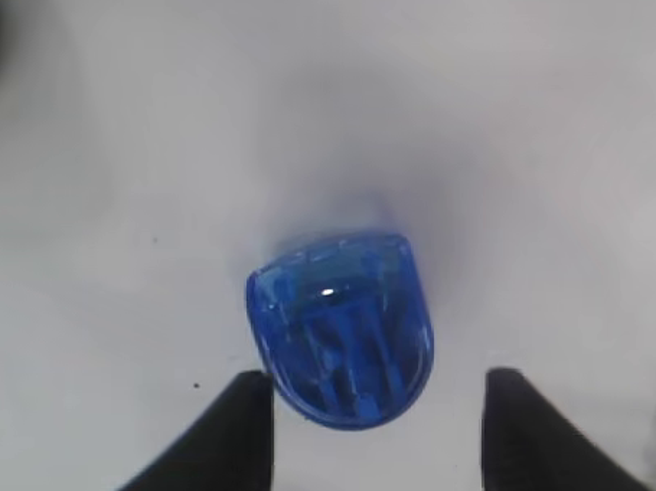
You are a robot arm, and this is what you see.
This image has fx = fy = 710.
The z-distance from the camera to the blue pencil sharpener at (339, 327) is 146 millimetres.
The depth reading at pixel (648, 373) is 168 millimetres.
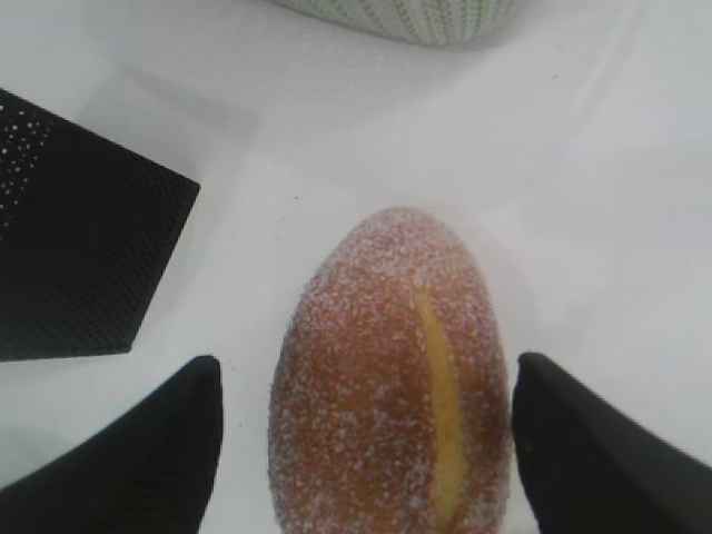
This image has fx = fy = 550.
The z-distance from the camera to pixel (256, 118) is 209 millimetres.
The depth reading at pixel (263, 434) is 191 millimetres.
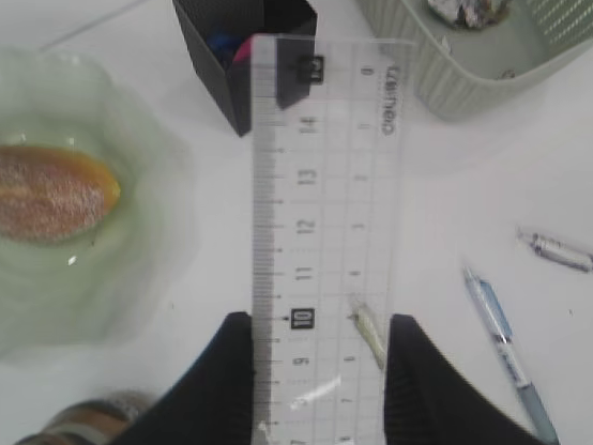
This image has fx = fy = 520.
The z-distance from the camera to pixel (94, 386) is 389 millimetres.
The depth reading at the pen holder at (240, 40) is 416 millimetres.
